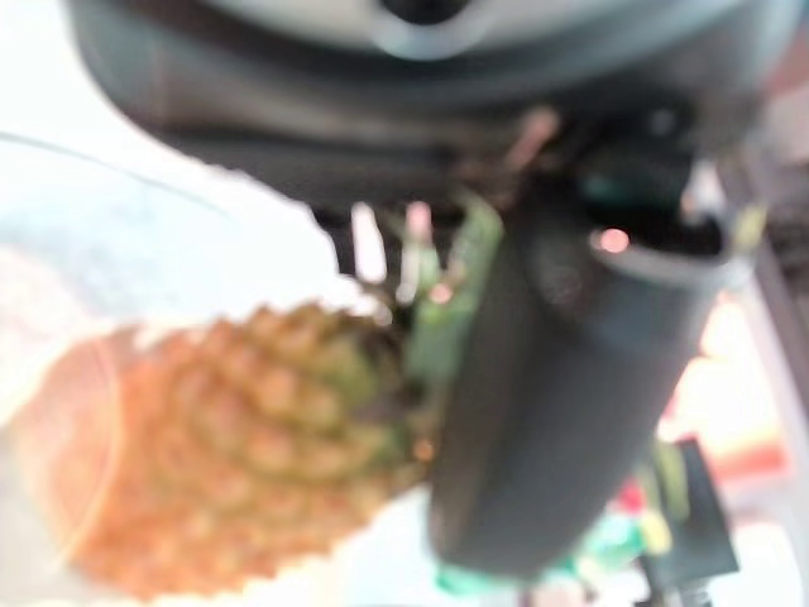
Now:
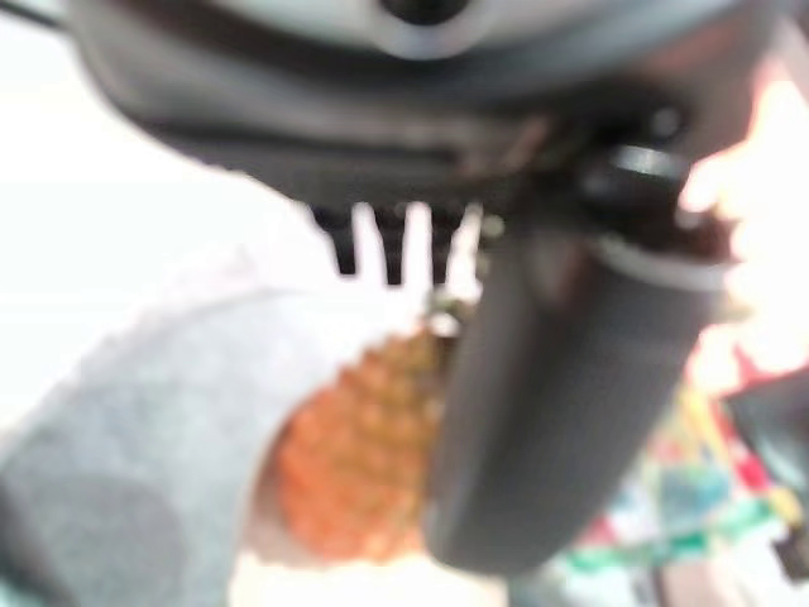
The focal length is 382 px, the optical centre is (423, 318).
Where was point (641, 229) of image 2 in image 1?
on the gripper
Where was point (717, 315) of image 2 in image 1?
moved
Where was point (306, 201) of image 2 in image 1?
on the gripper
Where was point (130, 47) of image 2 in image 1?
on the gripper
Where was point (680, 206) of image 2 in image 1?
on the gripper
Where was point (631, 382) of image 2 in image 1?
on the gripper
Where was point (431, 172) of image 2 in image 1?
on the gripper
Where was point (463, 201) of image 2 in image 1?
on the gripper
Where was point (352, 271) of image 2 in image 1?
on the gripper
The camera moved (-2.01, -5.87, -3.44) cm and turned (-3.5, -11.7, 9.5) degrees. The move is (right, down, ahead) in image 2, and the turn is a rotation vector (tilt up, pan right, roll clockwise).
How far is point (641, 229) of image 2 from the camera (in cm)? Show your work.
In image 1: it moves with the camera, so can't triangulate
Depth ≈ 4.8 cm
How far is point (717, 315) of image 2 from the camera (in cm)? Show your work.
In image 1: it moved, so can't triangulate
Depth ≈ 4.9 cm
